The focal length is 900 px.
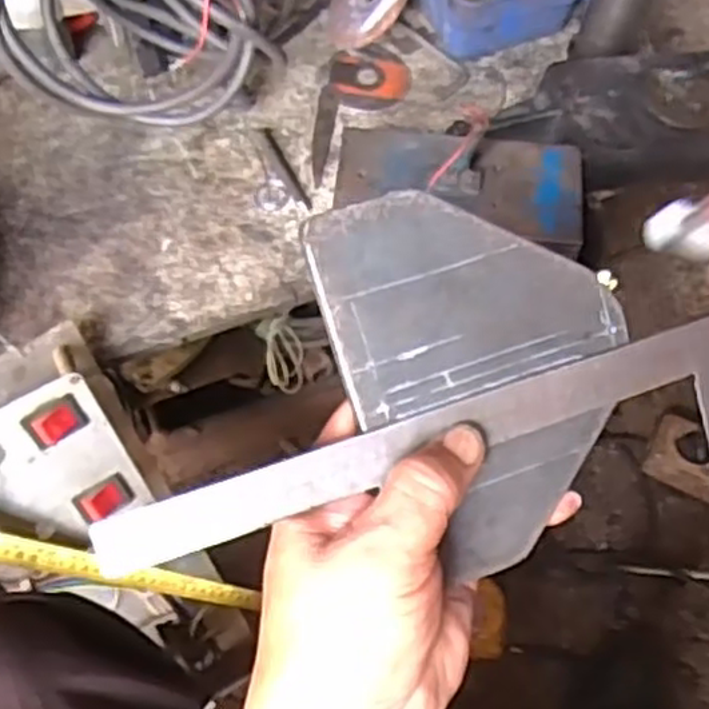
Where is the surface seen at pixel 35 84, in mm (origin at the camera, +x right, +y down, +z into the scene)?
(-185, -157, 533)

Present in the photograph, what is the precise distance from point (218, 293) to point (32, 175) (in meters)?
0.161

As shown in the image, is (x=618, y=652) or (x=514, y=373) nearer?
(x=514, y=373)

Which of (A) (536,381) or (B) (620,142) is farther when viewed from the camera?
(B) (620,142)

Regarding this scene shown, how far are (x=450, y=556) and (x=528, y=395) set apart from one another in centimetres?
6.5

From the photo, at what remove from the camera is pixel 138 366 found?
72.7 cm

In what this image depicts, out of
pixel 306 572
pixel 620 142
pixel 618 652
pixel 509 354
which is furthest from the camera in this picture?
pixel 618 652

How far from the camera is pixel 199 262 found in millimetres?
612

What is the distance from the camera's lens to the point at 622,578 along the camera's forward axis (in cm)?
84.1

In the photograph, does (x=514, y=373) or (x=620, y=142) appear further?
(x=620, y=142)

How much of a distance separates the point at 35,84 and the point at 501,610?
54.7cm

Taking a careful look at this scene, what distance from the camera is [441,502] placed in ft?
0.972

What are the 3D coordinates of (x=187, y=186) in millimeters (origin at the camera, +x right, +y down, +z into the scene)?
(-117, -119, 641)

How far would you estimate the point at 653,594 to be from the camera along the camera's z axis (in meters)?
0.835

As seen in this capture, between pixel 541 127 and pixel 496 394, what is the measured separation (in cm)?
38.7

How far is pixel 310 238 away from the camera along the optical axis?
309mm

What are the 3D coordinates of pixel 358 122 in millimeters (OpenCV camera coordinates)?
(3, -173, 674)

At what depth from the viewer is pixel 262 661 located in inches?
12.07

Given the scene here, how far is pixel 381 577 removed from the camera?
287mm

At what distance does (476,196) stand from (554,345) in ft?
0.890

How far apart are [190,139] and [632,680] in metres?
0.546

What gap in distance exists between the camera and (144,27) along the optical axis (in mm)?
627

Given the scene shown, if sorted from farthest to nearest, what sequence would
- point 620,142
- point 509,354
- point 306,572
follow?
1. point 620,142
2. point 509,354
3. point 306,572
